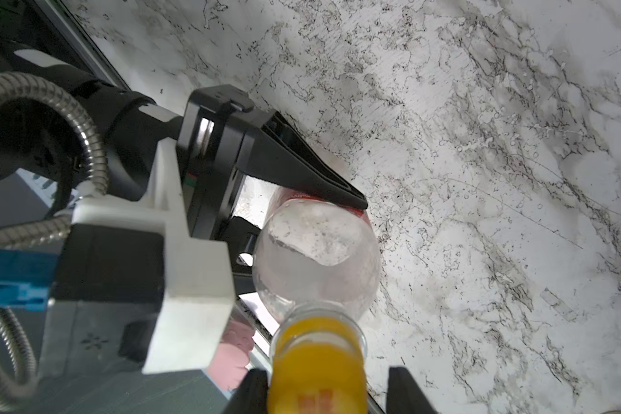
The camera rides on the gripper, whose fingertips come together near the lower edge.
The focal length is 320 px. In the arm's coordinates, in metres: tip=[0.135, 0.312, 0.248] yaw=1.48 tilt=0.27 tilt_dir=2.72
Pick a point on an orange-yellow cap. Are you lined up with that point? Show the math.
Orange-yellow cap: at (316, 393)
Spot straight below the gripper: (313, 211)
Offset right in the image: about -0.006 m
Offset up in the image: about 0.011 m, ignoring height (the point only appears below the landing spot because of the viewpoint)
Image right, in the arm's axes = (cos(yaw), sin(yaw)) = (cos(1.48), sin(1.48)) = (0.091, 0.996)
Image up, in the arm's axes = (-sin(yaw), cos(yaw)) = (-0.996, 0.091)
Move = offset right * image right + offset up * image up = -0.006 * (0.091, 0.996) + 0.011 * (-0.996, 0.091) = (-0.012, -0.005) m
Target = tip + move = (0.135, 0.312) + (-0.012, -0.005) = (0.123, 0.307) m
Distance to move = sqrt((-0.012)^2 + (-0.005)^2) = 0.013 m
Lined up (within 0.02 m)? 0.013 < 0.02, so yes
